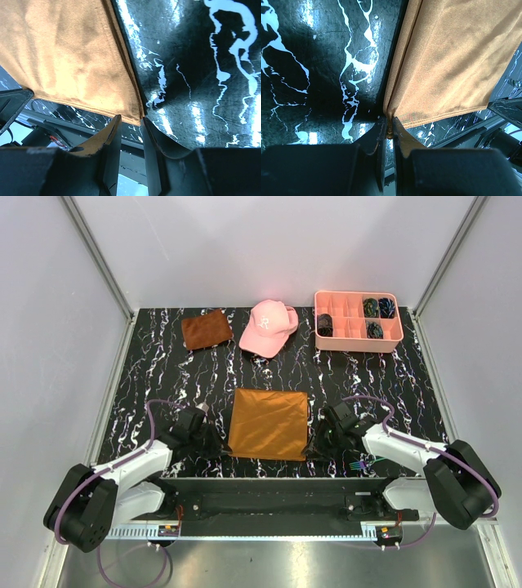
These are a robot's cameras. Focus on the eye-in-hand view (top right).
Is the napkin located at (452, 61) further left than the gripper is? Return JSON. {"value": false}
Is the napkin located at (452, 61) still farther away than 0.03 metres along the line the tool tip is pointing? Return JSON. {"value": true}
